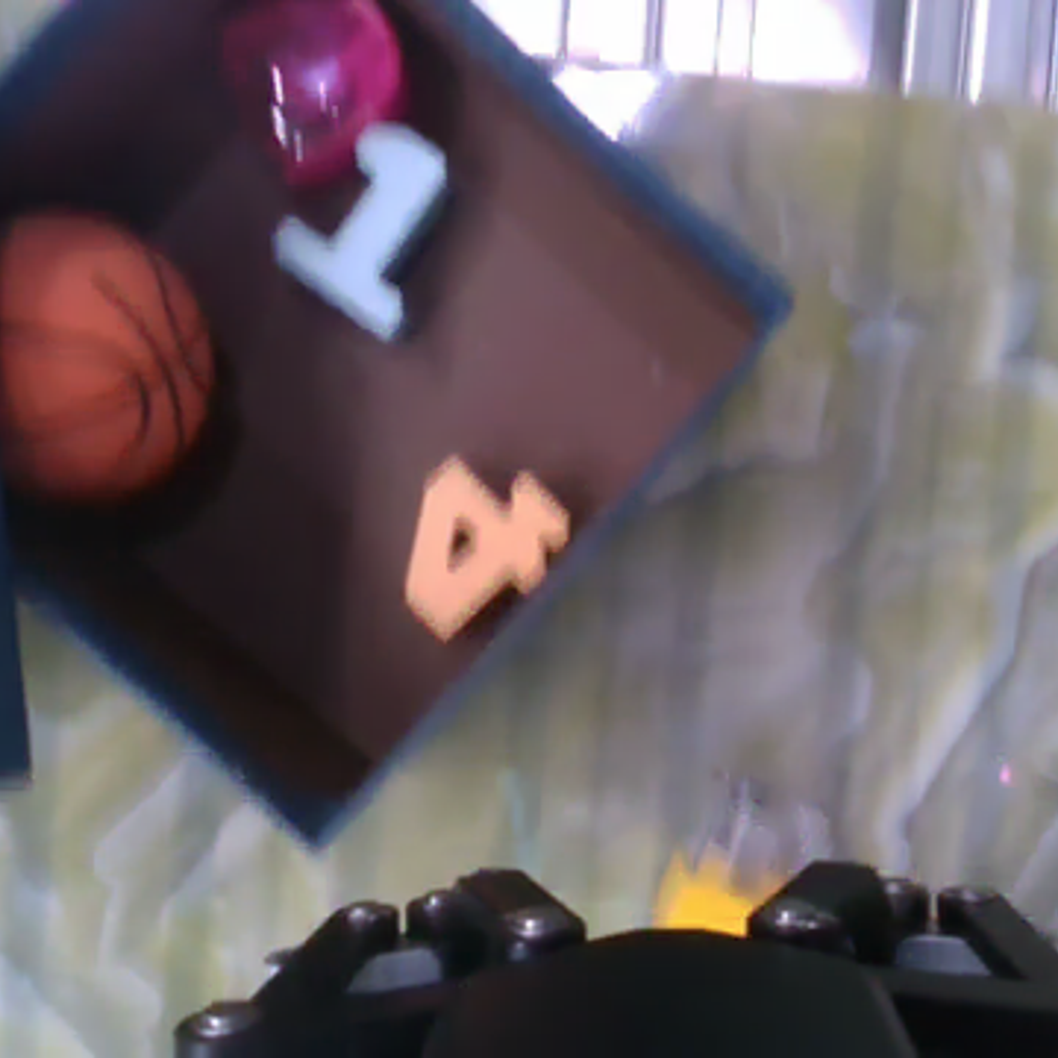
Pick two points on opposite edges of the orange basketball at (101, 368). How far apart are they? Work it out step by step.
True span ≈ 5.9 cm
Endpoints: (90, 218), (112, 499)
Span in pixels = √((112 - 90)² + (499 - 218)²) = 282 px
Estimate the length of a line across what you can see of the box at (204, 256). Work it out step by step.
True span ≈ 15.7 cm
Endpoints: (4, 76), (563, 579)
Span in pixels = √((563 - 4)² + (579 - 76)²) = 752 px
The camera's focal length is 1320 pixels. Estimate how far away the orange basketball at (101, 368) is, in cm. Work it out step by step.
Distance = focal length · true span / span in pixels = 1320 · 5.9 / 282 = 27.6 cm
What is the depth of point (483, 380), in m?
0.326
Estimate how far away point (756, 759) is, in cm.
33.4
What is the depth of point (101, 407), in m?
0.273
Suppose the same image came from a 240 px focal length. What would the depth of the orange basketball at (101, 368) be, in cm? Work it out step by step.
Distance = focal length · true span / span in pixels = 240 · 5.9 / 282 = 5.0 cm
